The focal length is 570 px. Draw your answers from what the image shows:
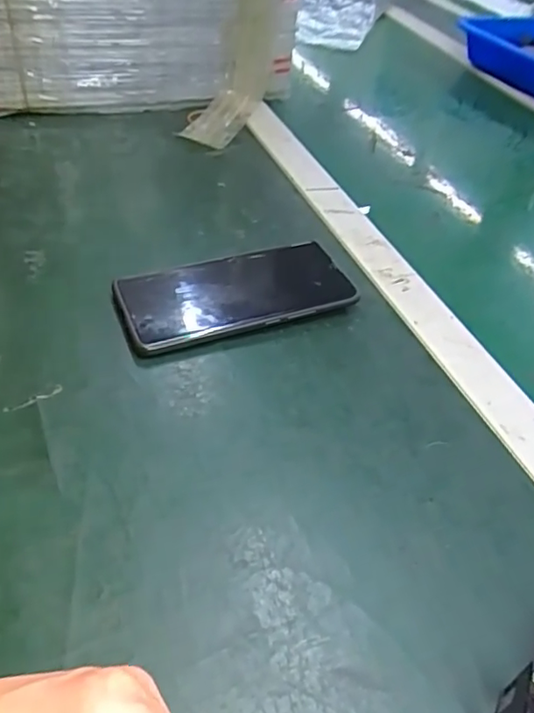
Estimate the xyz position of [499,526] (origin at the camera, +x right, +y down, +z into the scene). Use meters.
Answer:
(0.123, 0.090, 0.300)

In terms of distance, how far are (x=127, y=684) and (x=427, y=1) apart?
3.806 feet

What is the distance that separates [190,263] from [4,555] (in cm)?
23.3

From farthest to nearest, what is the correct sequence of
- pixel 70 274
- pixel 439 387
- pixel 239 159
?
pixel 239 159, pixel 70 274, pixel 439 387

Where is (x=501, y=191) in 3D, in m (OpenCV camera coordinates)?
(0.237, -0.167, 0.574)

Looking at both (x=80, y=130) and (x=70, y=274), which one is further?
(x=80, y=130)

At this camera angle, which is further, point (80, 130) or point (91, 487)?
point (80, 130)

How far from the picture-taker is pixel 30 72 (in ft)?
1.755

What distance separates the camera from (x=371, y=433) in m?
0.338

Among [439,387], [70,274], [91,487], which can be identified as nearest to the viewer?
[91,487]

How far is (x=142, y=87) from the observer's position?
0.585 metres

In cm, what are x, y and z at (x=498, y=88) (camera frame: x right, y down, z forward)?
(30.0, -34.8, 73.7)

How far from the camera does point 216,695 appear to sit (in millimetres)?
232

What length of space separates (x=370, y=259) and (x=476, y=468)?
0.197 meters

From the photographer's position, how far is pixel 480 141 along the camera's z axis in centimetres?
65.0

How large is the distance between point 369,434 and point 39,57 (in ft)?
1.531

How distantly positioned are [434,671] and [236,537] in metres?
0.106

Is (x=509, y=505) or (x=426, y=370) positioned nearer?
(x=509, y=505)

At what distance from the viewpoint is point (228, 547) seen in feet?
0.908

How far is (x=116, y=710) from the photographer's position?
0.164 meters

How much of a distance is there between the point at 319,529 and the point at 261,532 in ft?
0.100

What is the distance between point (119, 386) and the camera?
1.122 feet

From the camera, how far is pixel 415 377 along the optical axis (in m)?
0.375
